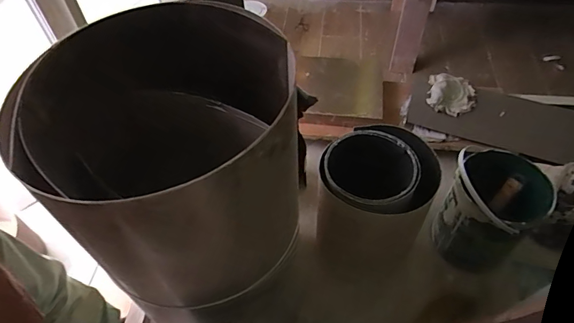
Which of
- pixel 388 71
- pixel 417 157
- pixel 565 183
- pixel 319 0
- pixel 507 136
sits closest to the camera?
pixel 417 157

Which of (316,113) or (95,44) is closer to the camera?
(95,44)

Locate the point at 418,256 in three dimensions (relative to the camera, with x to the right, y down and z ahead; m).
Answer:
(0.305, 0.221, 0.926)

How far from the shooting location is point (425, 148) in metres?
0.72

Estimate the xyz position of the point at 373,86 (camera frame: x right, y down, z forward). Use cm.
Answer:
(24.5, -21.0, 112.1)

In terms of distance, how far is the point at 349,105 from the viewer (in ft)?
3.61

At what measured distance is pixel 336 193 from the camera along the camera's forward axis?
66.5 cm

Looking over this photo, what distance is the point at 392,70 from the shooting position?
2.02 meters

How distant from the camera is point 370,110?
3.527 ft

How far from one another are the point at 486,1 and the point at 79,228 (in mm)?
2795

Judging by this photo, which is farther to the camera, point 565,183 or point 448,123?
point 448,123

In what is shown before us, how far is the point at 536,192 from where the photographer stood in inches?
32.25

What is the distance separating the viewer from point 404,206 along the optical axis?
639 millimetres

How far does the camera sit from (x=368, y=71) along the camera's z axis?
1176 mm

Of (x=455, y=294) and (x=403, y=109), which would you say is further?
(x=403, y=109)

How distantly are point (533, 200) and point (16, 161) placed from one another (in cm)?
88.8

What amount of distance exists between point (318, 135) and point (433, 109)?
34.0cm

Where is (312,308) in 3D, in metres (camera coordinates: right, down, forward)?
(0.054, 0.315, 0.851)

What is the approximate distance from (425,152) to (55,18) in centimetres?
97.7

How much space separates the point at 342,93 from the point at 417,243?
457 mm

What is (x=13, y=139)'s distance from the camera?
357mm

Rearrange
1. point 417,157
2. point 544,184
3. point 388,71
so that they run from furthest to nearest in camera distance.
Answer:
1. point 388,71
2. point 544,184
3. point 417,157

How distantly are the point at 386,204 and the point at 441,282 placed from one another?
0.38 meters
